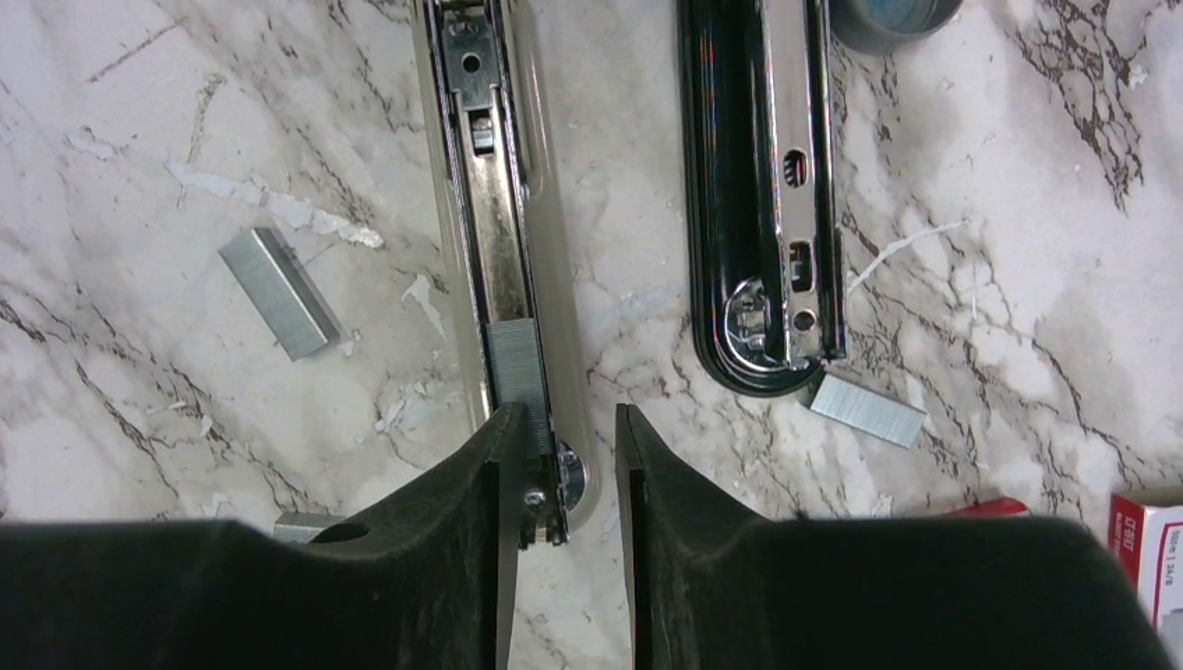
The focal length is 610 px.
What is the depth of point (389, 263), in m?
0.173
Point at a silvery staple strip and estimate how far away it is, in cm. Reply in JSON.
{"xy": [257, 257], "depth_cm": 16.4}
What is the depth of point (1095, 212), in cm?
18.0
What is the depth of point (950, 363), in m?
0.186
